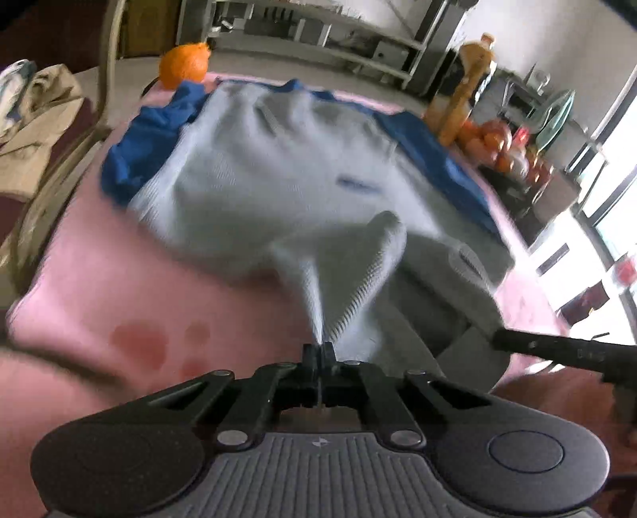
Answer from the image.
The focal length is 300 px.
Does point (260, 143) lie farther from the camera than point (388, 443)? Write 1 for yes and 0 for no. 1
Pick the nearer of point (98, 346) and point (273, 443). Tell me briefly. Point (273, 443), by the look of it.
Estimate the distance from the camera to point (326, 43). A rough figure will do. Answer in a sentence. I'd say 1764 mm.
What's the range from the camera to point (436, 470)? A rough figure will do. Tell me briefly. 50 mm from the camera.
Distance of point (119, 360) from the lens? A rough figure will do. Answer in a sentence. It's about 181 mm away.
